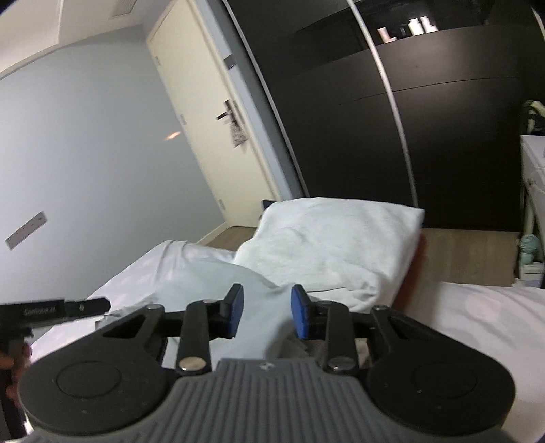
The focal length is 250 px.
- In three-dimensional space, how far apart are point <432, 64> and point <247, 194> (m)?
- My estimate is 1.75 metres.
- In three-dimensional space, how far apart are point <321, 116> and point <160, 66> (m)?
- My estimate is 1.75 metres.
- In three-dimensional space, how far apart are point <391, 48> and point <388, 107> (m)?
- My estimate is 0.33 metres.
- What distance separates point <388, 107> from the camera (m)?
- Somewhere near 1.12 metres.
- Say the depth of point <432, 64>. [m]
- Roughly 0.82 metres.
